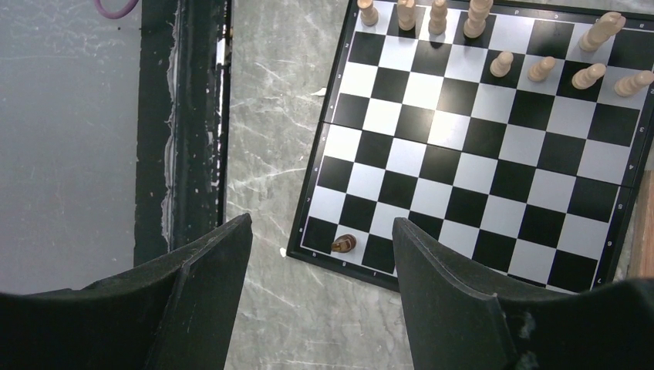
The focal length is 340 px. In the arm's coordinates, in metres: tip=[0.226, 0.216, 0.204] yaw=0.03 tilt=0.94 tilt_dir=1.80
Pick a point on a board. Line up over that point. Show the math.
Board: pixel (460, 149)
Where the gripper would land: (375, 211)
Error right in the picture ≈ 0.078 m
Error up in the picture ≈ 0.057 m
Picture right, in the arm's axes = (cos(yaw), sin(yaw)) = (cos(0.03), sin(0.03)) = (1.000, 0.030)
Picture up, in the arm's axes = (-sin(yaw), cos(yaw)) = (-0.030, 1.000)
Move = error right × picture right + error up × picture up = 0.078 × (1.000, 0.030) + 0.057 × (-0.030, 1.000) = (0.076, 0.059) m
New position = tip + move = (0.226, 0.216) + (0.076, 0.059) = (0.302, 0.275) m
Distance to move = √(0.076² + 0.059²) = 0.096 m
Lined up to begin with (within 0.02 m)? 0.096 ≥ 0.02, so no
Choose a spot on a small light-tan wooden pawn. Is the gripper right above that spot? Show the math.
Small light-tan wooden pawn: pixel (584, 79)
Where the gripper would land: (375, 211)
Error right in the picture ≈ 0.172 m
Error up in the picture ≈ 0.110 m
Picture right, in the arm's axes = (cos(yaw), sin(yaw)) = (cos(0.03), sin(0.03)) = (1.000, 0.030)
Picture up, in the arm's axes = (-sin(yaw), cos(yaw)) = (-0.030, 1.000)
Move = error right × picture right + error up × picture up = 0.172 × (1.000, 0.030) + 0.110 × (-0.030, 1.000) = (0.169, 0.115) m
New position = tip + move = (0.226, 0.216) + (0.169, 0.115) = (0.395, 0.331) m
Distance to move = √(0.169² + 0.115²) = 0.204 m
Lined up (within 0.02 m)? 0.204 ≥ 0.02, so no
